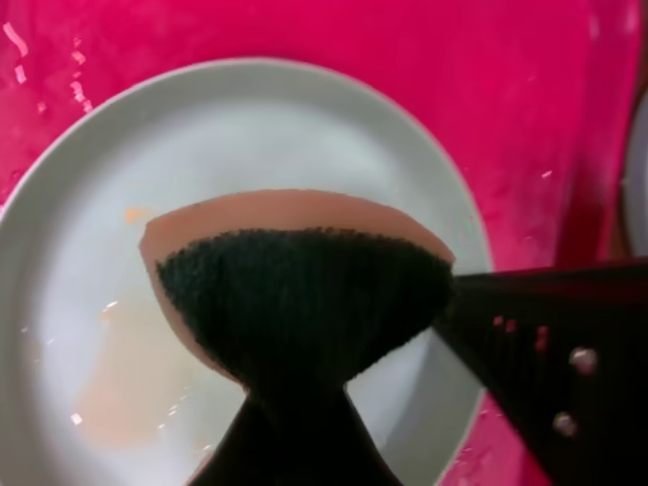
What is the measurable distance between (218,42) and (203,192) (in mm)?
55

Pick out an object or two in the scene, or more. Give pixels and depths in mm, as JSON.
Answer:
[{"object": "sponge", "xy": [300, 290], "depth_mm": 63}]

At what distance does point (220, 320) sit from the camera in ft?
0.197

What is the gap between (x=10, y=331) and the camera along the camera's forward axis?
0.130 meters

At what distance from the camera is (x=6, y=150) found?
5.19 inches

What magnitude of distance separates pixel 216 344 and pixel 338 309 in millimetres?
19

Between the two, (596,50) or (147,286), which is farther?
(596,50)

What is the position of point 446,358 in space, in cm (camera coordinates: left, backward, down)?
(-5.2, -19.1, 5.0)

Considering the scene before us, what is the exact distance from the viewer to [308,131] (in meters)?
0.165

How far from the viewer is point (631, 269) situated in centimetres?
12.4

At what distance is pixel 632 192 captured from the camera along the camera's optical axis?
9.73 inches

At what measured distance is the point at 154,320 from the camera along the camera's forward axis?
5.89 inches

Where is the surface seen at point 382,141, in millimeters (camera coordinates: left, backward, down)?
(-22, -166, -38)

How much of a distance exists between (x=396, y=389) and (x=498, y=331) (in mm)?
63

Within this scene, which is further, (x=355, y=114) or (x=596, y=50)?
(x=596, y=50)

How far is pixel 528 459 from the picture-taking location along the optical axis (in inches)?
8.91

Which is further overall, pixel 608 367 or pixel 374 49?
pixel 374 49

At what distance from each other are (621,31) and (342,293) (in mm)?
253
